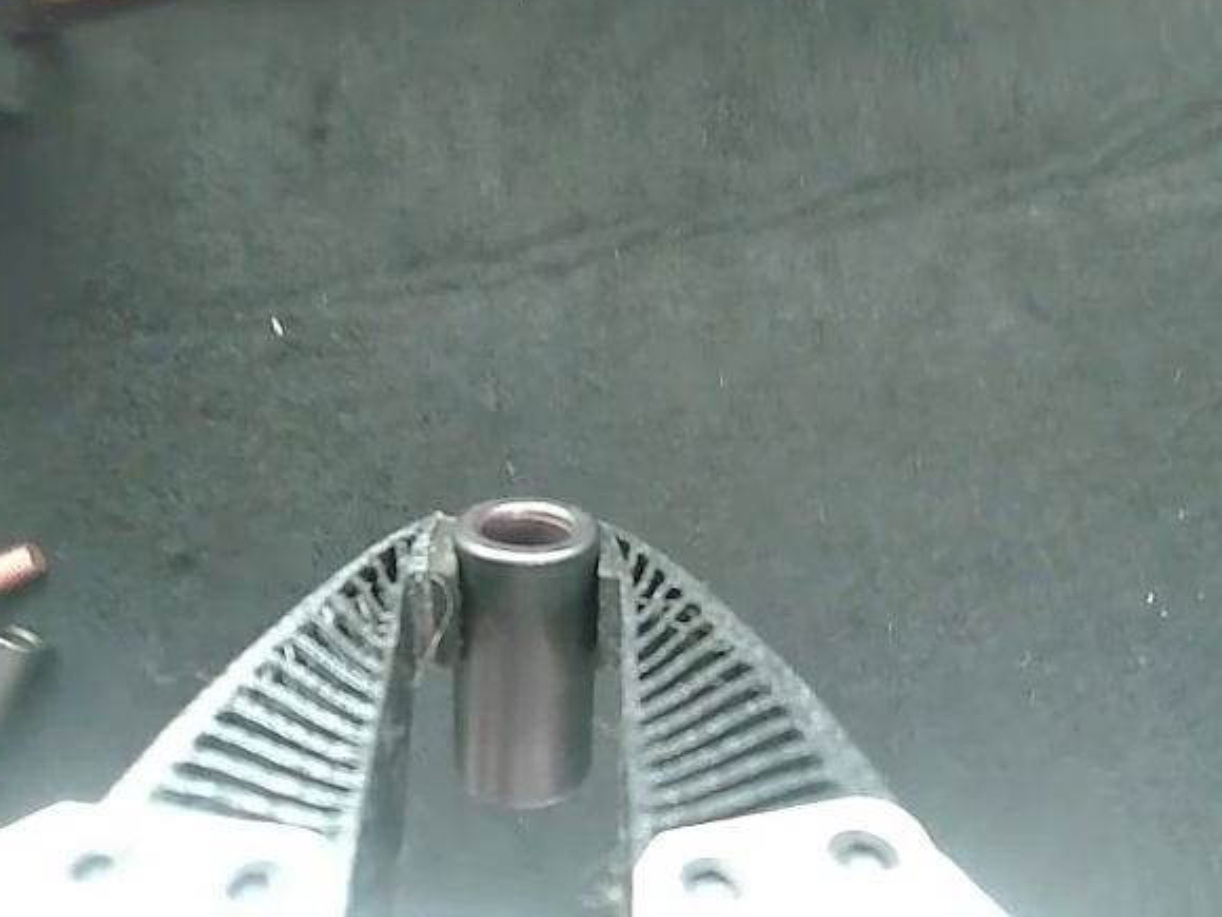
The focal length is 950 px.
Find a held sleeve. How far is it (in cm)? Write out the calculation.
Pixel: (523, 667)
Edge pixels: (528, 500), (528, 808)
Size in pixels = 808 - 500 = 308 px
Actual size ≈ 4.2 cm
Distance = focal length * actual size / size in pixels = 950 * 4.2 / 308 = 13.0 cm
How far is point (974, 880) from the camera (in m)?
0.201
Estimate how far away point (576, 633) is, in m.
0.126
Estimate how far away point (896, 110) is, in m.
0.247
